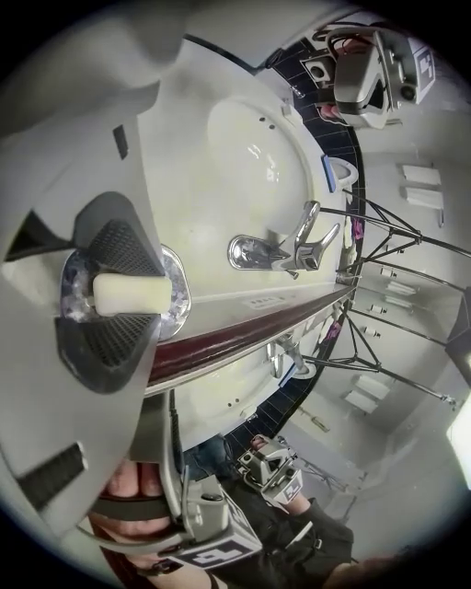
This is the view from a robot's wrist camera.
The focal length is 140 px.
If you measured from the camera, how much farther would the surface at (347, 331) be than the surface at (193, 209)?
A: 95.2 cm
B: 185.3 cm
A

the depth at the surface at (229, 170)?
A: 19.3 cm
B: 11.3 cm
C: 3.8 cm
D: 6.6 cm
A

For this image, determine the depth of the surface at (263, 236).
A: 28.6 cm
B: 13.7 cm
A

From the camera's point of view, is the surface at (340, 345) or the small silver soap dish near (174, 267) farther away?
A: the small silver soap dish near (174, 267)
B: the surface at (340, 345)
B

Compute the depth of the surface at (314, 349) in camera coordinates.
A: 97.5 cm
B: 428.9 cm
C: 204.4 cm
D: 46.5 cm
A

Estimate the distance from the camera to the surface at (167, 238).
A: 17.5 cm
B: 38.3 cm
A

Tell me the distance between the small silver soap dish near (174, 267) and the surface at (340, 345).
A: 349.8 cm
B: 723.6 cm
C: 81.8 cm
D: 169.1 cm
D

